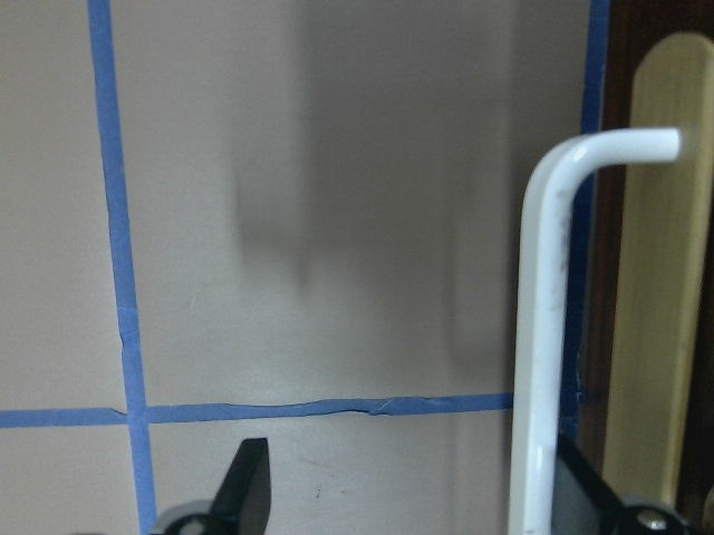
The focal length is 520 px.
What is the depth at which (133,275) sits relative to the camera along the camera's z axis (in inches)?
10.48

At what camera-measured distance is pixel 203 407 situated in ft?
0.929

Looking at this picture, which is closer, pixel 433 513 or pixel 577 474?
pixel 577 474

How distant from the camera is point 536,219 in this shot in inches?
6.46

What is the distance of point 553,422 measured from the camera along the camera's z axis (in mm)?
163

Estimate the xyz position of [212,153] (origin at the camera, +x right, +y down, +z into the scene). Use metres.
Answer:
(-0.073, -0.058, 0.258)

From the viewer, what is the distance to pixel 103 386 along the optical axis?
0.276 metres

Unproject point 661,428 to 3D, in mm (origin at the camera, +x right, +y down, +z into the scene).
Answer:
(97, 51, 166)

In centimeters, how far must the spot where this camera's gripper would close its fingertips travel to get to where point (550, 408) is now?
5.0

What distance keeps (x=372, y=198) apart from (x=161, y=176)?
0.106 m

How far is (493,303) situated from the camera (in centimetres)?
28.6

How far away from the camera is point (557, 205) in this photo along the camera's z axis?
16.1 centimetres

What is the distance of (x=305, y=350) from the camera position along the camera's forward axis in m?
0.282

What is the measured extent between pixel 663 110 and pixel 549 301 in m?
0.072

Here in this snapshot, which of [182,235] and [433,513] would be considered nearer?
[182,235]

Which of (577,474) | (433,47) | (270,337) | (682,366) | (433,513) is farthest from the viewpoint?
(433,513)

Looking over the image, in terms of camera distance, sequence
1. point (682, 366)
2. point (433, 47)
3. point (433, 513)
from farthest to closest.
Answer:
point (433, 513), point (433, 47), point (682, 366)

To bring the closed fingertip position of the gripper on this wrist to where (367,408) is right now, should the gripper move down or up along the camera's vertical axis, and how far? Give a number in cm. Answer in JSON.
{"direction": "down", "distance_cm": 2.1}

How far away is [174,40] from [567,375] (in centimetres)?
27.5

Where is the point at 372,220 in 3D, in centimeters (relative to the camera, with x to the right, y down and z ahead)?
(0.6, -2.6, 27.1)

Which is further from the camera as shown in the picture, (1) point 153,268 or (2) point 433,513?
(2) point 433,513

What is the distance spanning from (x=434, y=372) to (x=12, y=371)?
0.225 meters

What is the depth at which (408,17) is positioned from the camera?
253mm

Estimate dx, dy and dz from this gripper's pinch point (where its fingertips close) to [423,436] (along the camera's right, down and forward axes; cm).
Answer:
(2.4, 3.9, 13.8)

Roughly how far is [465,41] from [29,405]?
295 mm

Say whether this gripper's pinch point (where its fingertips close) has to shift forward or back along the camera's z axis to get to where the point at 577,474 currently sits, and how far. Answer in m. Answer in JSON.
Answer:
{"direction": "back", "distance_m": 0.037}
